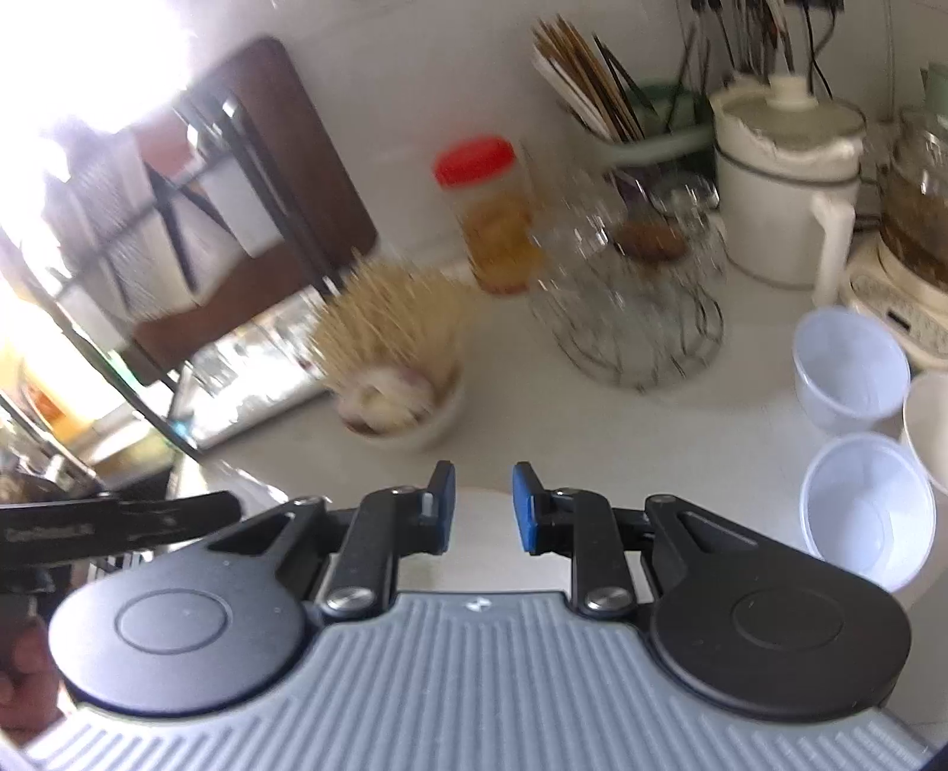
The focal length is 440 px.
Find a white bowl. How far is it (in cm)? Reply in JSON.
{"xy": [854, 376], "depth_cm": 29.2}
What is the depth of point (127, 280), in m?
0.331
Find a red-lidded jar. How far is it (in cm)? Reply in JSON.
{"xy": [481, 180], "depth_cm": 43.0}
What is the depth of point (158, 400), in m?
0.490
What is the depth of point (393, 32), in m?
0.376
